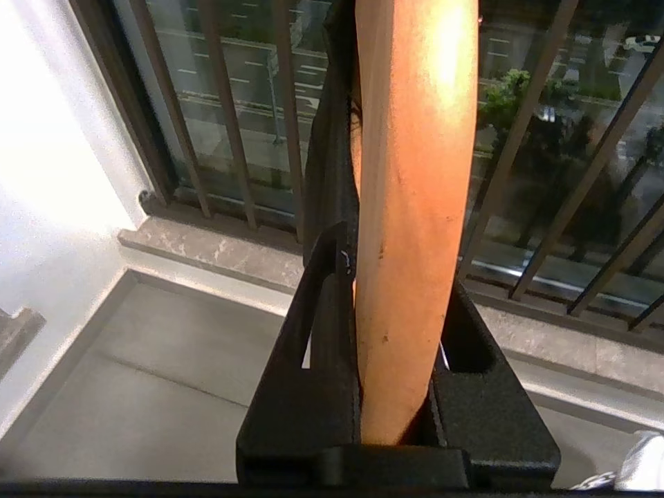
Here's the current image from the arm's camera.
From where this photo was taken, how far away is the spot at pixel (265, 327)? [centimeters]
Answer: 135.2 centimeters
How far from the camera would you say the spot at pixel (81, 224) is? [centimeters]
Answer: 114.9 centimeters
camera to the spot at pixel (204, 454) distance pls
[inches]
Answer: 45.6 inches
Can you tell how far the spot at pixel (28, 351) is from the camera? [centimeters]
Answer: 114.9 centimeters
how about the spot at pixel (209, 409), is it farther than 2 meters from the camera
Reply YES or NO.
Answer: NO
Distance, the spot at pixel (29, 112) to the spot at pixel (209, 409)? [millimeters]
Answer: 823 millimeters
